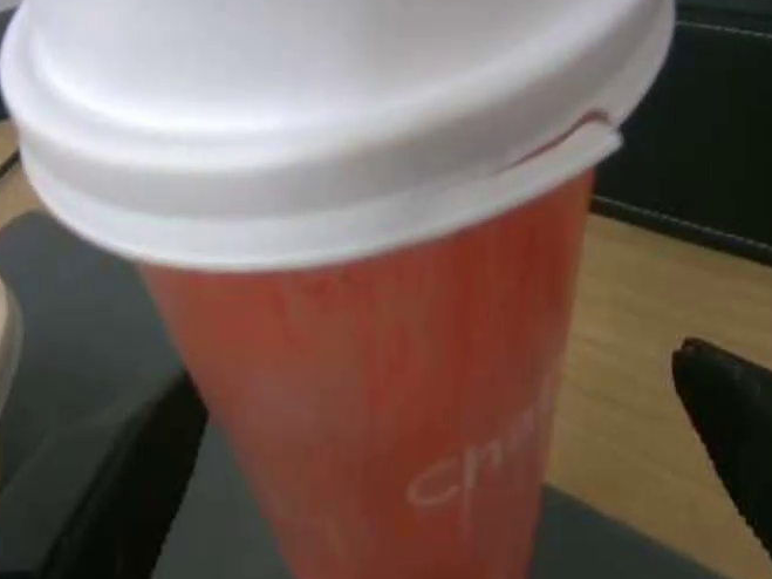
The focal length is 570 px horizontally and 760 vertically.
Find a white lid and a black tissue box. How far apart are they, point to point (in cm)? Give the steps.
White lid: pixel (260, 75), depth ≈ 5.2 cm
Black tissue box: pixel (752, 140), depth ≈ 26.0 cm
Offset across the image ≈ 18.2 cm
Depth offset = 26.0 - 5.2 = 20.8 cm
Straight-line distance = √(offset across the image² + depth offset²) = √(18.2² + 20.8²) = 27.6 cm
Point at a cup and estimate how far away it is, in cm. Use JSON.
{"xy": [302, 95], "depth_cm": 5.2}
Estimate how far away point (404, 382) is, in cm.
7.3
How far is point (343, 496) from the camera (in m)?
0.09
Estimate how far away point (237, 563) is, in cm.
22.7
